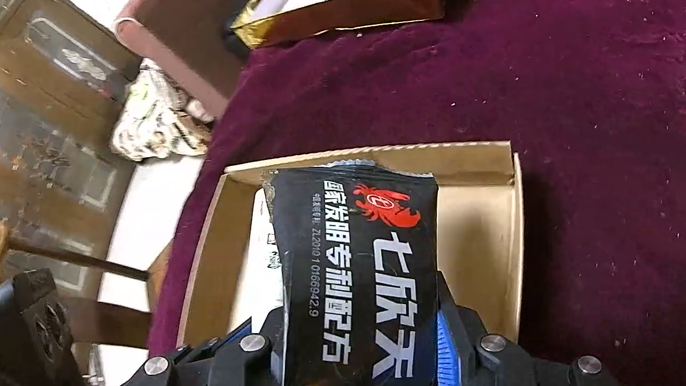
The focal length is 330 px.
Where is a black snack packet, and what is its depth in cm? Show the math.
Location: (353, 228)
Opposite edges: (284, 279), (435, 279)
Size in the image = 435 - 284 = 151 px
True size: about 4.5 cm
Depth = focal length * true size / size in the image = 330 * 4.5 / 151 = 9.8 cm
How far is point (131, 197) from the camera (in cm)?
217.5
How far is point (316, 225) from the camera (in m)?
0.10
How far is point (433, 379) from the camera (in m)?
0.08
